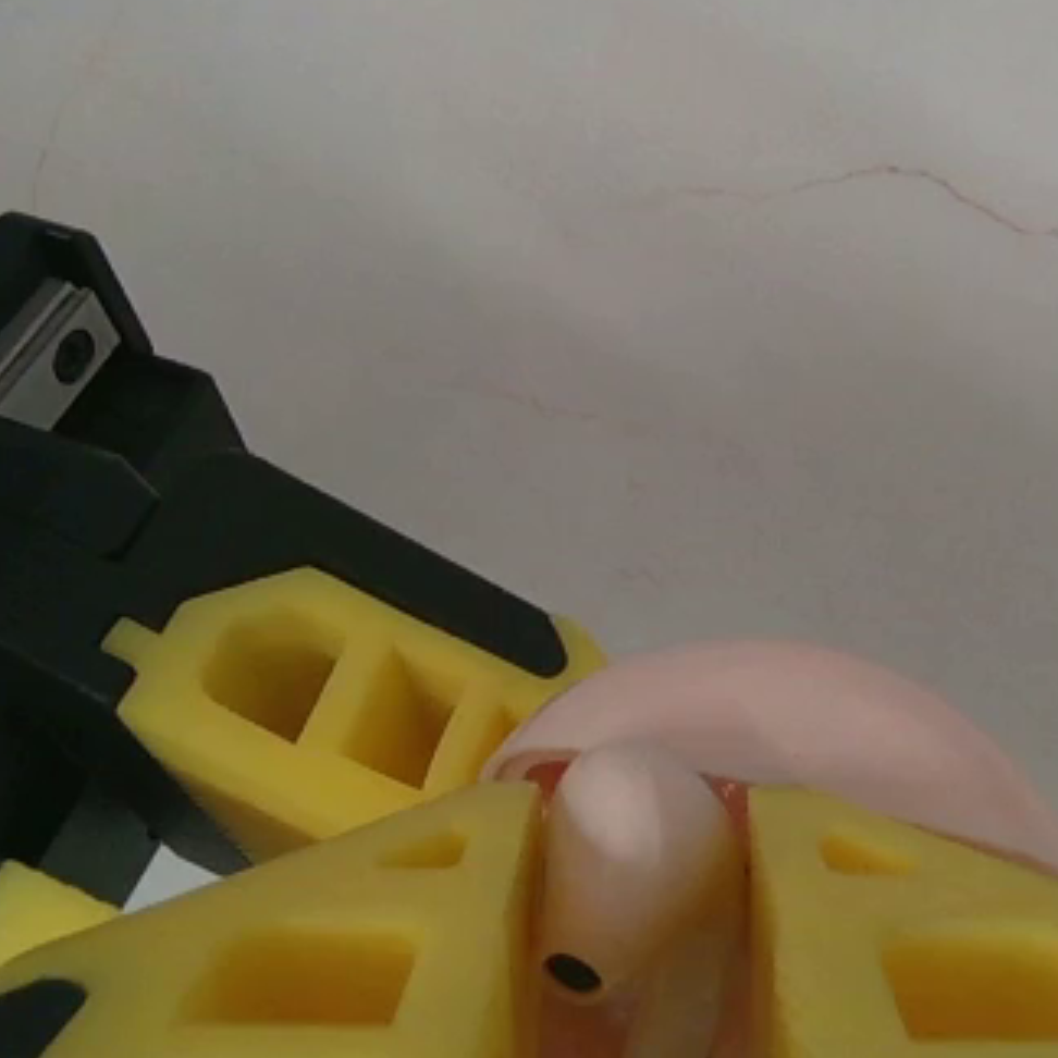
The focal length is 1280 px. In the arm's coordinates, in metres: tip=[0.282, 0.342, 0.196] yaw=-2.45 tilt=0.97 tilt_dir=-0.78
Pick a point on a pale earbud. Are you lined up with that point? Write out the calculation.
Pale earbud: pixel (628, 827)
Going straight down, the gripper lands at: (645, 851)
Gap right in the image ~ 0.001 m
Gap up in the image ~ -0.001 m
Image right, in the arm's axes = (cos(yaw), sin(yaw)) = (cos(-2.45), sin(-2.45)) = (-0.770, -0.638)
Image up, in the arm's axes = (-sin(yaw), cos(yaw)) = (0.638, -0.770)
Move = gap right * image right + gap up * image up = 0.001 * (-0.770, -0.638) + (-0.001) * (0.638, -0.770) = (-0.001, 0.000) m
New position = tip + move = (0.282, 0.342) + (-0.001, 0.000) = (0.281, 0.342) m
Length of the move = sqrt((-0.001)**2 + 0.000**2) = 0.001 m
Lined up (within 0.02 m)? 0.001 < 0.02, so yes
